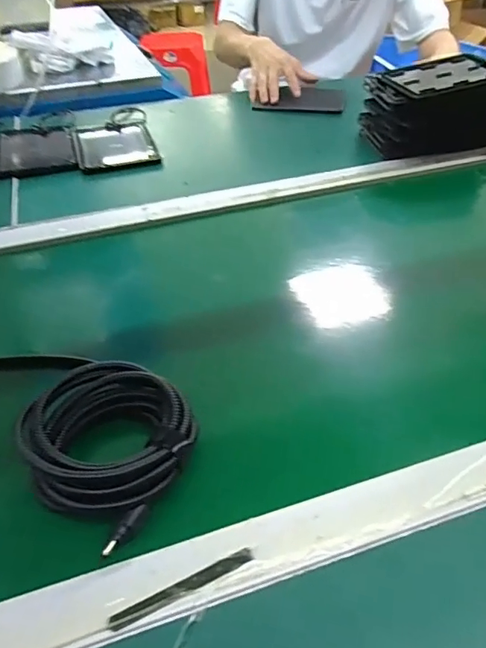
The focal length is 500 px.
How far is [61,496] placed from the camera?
1.078ft

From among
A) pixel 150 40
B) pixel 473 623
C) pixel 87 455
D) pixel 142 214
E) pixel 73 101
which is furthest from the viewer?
pixel 150 40

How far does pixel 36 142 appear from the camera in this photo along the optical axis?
0.737m

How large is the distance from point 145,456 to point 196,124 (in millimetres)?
645

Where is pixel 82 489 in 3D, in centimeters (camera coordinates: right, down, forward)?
(-10.8, 11.2, 33.4)

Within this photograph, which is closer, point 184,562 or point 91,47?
point 184,562

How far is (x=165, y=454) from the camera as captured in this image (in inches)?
13.32

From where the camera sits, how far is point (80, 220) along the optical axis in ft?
1.995

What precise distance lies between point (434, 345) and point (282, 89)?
1.880ft

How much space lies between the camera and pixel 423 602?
0.321 m

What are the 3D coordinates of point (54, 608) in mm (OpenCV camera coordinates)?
(-113, 170, 296)

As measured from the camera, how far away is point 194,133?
2.650ft

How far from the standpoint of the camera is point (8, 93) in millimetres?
860

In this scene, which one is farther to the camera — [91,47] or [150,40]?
[150,40]

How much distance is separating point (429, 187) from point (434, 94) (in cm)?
18.5

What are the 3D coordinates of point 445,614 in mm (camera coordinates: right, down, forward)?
(129, 185, 315)

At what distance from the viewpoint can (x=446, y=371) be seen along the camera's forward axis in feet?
3.300

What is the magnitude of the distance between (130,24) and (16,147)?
206.0 centimetres

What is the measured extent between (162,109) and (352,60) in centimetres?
55.2

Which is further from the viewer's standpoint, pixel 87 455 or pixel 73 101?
pixel 73 101

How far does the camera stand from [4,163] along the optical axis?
68.3 cm

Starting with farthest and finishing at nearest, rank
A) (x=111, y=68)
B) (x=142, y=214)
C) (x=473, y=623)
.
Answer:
(x=111, y=68) → (x=142, y=214) → (x=473, y=623)

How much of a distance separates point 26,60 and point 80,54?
0.359 feet
